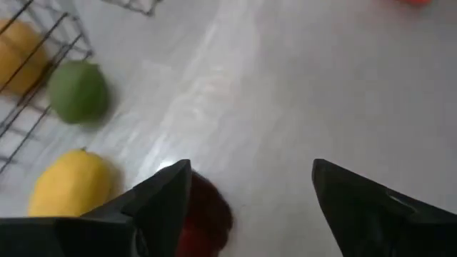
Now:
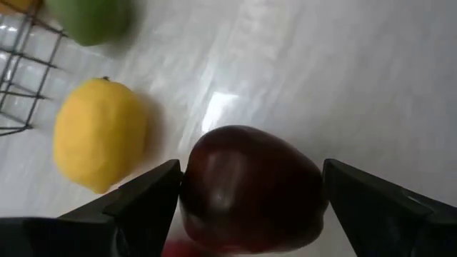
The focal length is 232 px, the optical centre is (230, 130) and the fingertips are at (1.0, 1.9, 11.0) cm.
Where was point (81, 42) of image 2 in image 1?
[65, 120]
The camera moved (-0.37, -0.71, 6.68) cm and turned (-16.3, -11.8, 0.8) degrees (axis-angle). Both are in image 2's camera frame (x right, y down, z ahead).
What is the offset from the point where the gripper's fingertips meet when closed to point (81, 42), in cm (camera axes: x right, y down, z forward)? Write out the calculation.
Same point in image 1: (65, 120)
Lens distortion: small
With the camera's turn undone = (65, 120) rotated by (16.3, 11.8, -0.8) degrees = (122, 58)
Shift in x = 122 - 81 = 41 px
Pixels from centre = 122 - 230 = -108 px
Depth = (focal length * move right - pixels from centre * move ahead) / shift = (232 * (-0.37) - (-108) * 6.68) / 41 = (-85.84 - (-721.44)) / 41 = 635.6 / 41 = 15.5 cm
Right of the camera ≈ -10.1 cm
Down from the camera ≈ -6.0 cm
From the fingertips = (right, down, depth) - fingertips = (-10.1, -6.0, 15.5) - (1.0, 1.9, 11.0) = (-11.1, -7.9, 4.5) cm
Between the fingers? no
